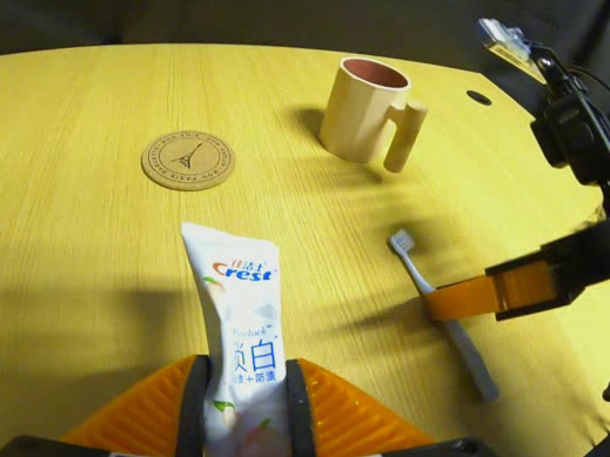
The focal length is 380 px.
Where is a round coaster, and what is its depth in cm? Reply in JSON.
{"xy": [188, 161], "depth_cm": 35.7}
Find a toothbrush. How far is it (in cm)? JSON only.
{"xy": [468, 356], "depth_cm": 23.6}
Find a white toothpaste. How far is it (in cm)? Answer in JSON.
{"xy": [243, 320], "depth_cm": 13.2}
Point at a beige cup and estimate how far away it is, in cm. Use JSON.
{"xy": [364, 111], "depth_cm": 35.0}
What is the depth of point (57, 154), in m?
0.340
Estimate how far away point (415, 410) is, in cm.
20.9
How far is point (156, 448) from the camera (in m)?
0.075
